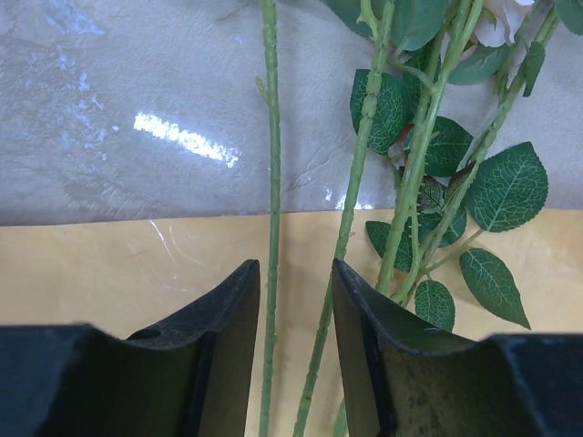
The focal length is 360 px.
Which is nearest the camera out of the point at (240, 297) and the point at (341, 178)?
point at (240, 297)
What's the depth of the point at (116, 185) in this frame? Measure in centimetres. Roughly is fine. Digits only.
19
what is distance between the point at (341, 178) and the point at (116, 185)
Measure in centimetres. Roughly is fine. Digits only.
12
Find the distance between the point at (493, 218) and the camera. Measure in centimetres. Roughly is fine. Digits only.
18
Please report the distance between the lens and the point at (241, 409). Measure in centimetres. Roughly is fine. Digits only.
10
